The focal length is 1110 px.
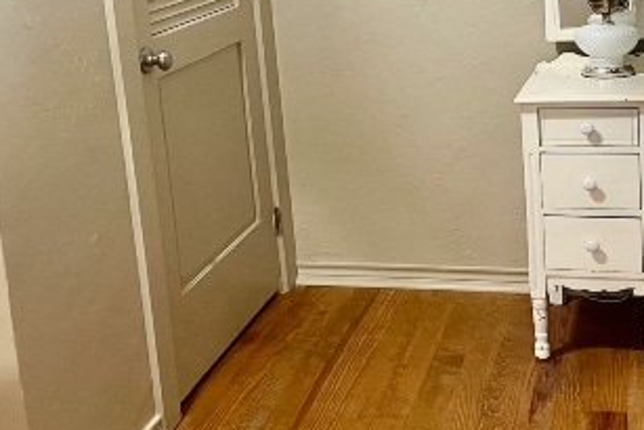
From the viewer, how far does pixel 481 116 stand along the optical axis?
3.23m

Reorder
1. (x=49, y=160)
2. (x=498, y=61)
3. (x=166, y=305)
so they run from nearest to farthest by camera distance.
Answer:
(x=49, y=160) → (x=166, y=305) → (x=498, y=61)

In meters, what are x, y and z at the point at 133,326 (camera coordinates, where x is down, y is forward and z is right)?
(0.25, 2.55, -0.42)

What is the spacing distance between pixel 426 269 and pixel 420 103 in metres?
0.52

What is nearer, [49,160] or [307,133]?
[49,160]

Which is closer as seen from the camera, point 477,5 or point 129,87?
point 129,87

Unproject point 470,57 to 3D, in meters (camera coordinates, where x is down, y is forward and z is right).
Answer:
(-0.46, 3.19, 0.43)

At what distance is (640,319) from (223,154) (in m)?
1.26

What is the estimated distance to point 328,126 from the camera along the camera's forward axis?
11.1ft

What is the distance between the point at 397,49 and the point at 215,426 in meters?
1.21

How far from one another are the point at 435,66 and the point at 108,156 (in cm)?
118

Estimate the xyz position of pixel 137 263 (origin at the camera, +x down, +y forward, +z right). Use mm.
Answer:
(107, 2564, -420)

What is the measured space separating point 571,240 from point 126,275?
111 cm

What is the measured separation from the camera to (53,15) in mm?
2188

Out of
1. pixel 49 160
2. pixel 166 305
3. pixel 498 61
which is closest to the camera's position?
pixel 49 160

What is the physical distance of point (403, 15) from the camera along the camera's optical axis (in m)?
3.21

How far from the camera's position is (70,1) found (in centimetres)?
225

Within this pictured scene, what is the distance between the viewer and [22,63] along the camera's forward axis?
2.09 meters

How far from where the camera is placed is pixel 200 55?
289 cm

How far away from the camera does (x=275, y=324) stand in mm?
3311

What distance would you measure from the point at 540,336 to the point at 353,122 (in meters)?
0.87

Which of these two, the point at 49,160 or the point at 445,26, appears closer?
the point at 49,160

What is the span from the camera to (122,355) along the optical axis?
8.23ft
